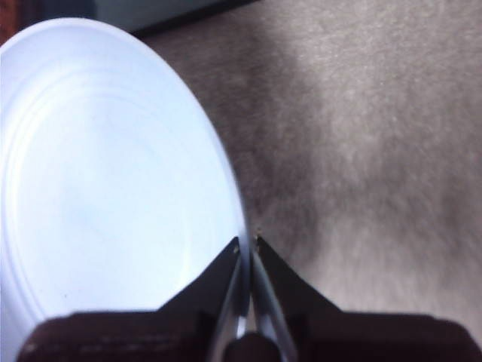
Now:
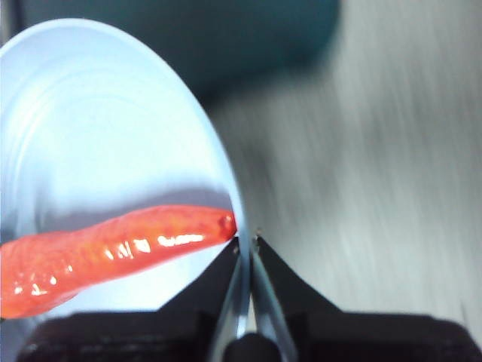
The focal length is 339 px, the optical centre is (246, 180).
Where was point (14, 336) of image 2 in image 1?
out of view
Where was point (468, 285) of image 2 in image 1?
out of view
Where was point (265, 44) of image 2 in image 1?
out of view
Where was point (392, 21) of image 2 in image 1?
out of view
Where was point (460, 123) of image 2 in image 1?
out of view
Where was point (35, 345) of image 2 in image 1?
on the gripper
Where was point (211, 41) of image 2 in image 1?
out of view
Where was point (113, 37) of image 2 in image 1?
moved
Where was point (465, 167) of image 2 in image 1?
out of view
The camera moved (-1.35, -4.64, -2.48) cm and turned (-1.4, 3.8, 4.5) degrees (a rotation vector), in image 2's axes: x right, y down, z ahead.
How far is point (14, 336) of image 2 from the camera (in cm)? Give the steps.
Match in image 1: out of view, so can't triangulate
Estimated depth ≈ 18.5 cm
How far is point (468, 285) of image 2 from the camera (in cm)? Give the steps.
Match in image 1: out of view, so can't triangulate
Estimated depth ≈ 15.9 cm
